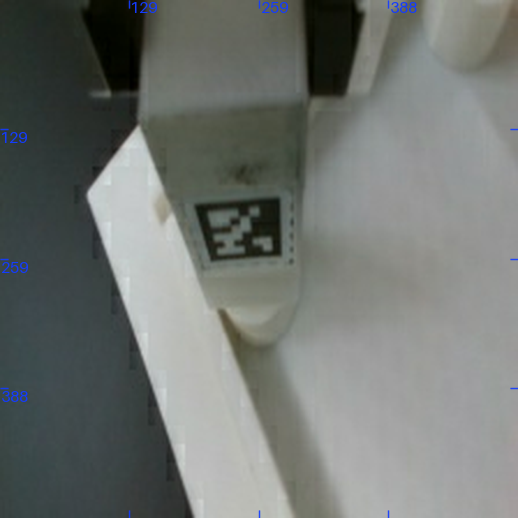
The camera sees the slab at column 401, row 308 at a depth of 150 millimeters.
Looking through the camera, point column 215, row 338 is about 129 millimeters away.
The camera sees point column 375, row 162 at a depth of 161 millimeters.
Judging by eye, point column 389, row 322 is 150 millimeters from the camera.
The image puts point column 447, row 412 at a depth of 142 millimeters.
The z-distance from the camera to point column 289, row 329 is 153 millimeters.
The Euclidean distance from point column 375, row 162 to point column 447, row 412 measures 64 millimeters.
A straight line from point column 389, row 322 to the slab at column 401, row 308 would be 6 millimeters long.
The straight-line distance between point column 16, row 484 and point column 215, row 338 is 101 millimeters.
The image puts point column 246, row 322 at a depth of 137 millimeters.
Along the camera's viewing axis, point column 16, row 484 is 157 millimeters out.
